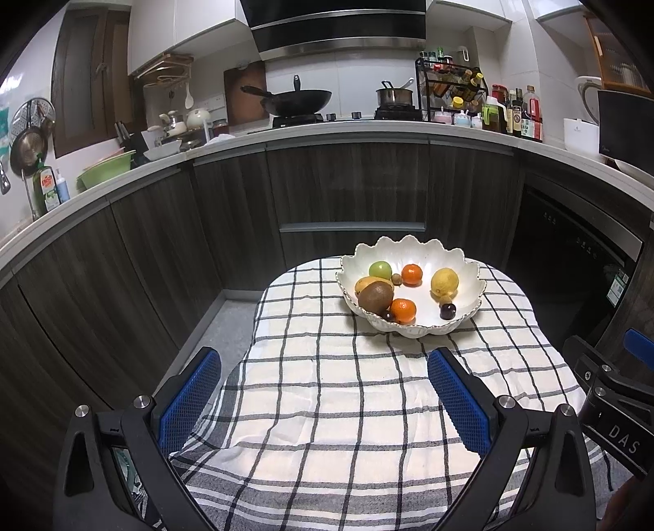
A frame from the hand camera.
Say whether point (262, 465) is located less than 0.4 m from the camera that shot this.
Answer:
Yep.
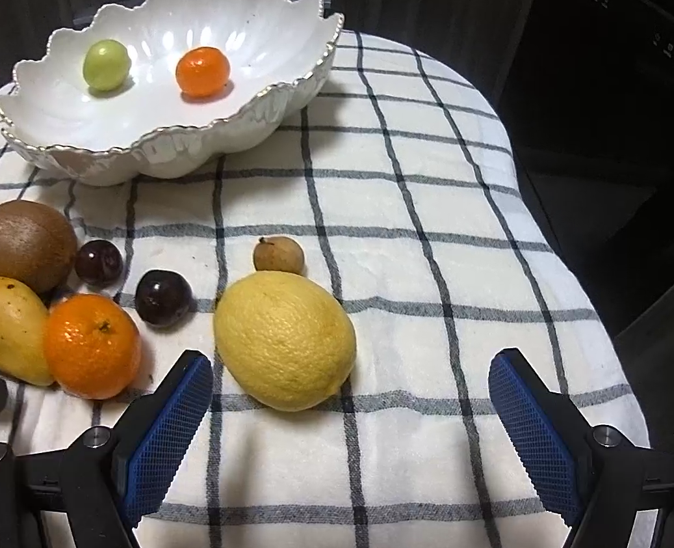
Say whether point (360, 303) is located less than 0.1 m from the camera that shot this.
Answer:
Nope.
